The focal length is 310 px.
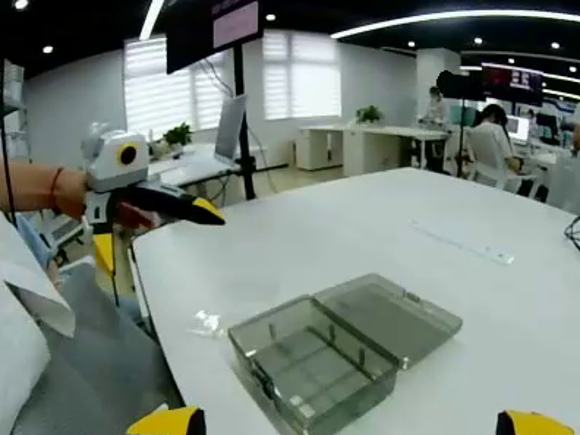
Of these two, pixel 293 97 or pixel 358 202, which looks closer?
pixel 358 202

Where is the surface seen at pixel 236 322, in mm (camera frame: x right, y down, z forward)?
(-74, 136, 392)

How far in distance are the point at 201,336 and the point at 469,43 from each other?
21.217 ft

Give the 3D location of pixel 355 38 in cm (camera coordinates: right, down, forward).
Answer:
(103.4, -348.4, 516.5)

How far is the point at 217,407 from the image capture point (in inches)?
10.53

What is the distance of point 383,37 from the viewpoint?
5.062m

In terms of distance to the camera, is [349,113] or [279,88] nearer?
[279,88]

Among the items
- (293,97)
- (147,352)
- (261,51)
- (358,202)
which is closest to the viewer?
(147,352)

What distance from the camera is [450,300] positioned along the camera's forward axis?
0.392 metres

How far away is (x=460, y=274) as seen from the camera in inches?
17.83

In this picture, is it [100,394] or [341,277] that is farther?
[341,277]

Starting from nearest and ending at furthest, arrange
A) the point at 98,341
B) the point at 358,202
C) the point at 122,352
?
the point at 98,341, the point at 122,352, the point at 358,202

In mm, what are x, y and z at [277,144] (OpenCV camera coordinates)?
(-243, -1267, 5278)

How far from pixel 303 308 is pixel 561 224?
0.821 meters

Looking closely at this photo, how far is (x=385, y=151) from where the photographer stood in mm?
4089

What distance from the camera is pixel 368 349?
291 millimetres

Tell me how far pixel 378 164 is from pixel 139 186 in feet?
13.290

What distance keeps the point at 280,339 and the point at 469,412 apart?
23.3 cm

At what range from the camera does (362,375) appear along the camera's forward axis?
0.289 m

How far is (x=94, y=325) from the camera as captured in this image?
27.4 centimetres

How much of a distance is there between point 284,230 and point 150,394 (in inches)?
16.96

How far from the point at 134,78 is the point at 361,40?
4.017m

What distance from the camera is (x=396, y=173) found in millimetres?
1078
